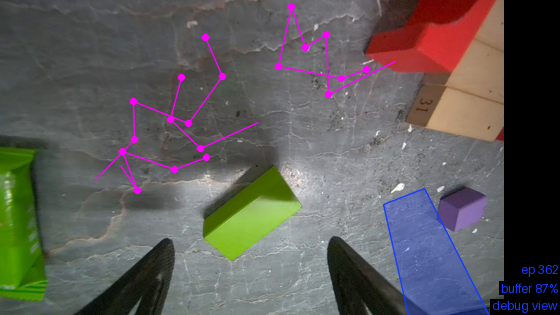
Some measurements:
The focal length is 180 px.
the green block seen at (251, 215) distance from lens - 110 millimeters
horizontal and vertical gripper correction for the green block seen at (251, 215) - 1 millimeter right; 3 millimeters up
